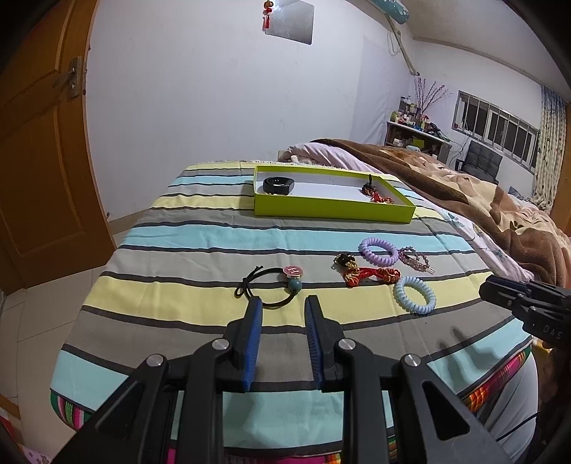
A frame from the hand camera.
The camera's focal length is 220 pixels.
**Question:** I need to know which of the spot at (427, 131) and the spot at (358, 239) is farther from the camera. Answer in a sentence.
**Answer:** It would be the spot at (427, 131).

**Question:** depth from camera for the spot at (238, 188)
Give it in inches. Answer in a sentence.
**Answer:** It's roughly 15.5 inches from the lens.

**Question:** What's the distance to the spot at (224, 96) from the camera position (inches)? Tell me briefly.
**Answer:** Maybe 41.4 inches.

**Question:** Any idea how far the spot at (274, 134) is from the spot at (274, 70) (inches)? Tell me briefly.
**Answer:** Roughly 18.5 inches in a straight line.

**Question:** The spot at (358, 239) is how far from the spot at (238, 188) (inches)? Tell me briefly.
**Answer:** Straight line: 9.2 inches.

